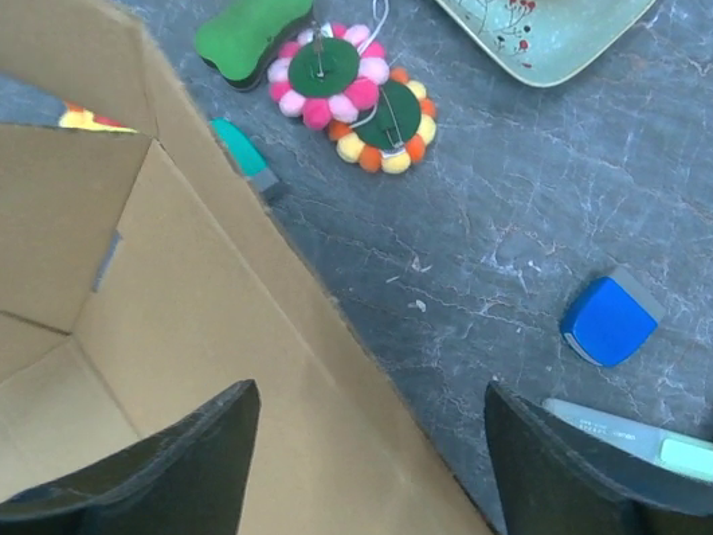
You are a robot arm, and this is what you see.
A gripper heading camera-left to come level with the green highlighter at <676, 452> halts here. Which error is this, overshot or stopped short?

overshot

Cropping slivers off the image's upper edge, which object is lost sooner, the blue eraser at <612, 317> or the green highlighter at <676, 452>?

the blue eraser

